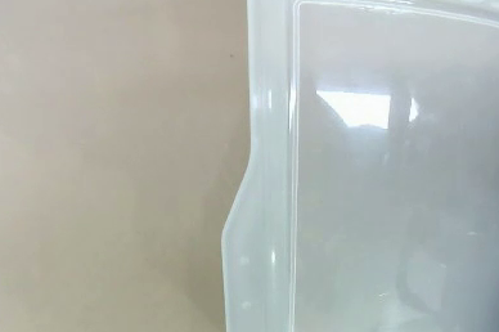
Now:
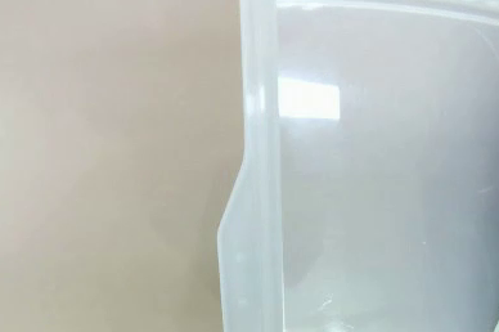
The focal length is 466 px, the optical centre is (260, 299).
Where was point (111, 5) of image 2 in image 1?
out of view
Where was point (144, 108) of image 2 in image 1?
[19, 49]
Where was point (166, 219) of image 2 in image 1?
[50, 168]
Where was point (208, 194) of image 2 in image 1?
[91, 136]
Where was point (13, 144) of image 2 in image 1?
out of view
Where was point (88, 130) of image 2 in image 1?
out of view
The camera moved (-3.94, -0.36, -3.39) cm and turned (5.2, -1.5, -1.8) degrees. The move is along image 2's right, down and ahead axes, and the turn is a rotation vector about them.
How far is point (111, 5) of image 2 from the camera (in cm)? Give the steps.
In image 1: out of view, so can't triangulate
Depth ≈ 18.3 cm
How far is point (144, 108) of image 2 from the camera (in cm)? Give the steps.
In image 1: (19, 49)
Lens distortion: too large to triangulate
Depth ≈ 20.5 cm
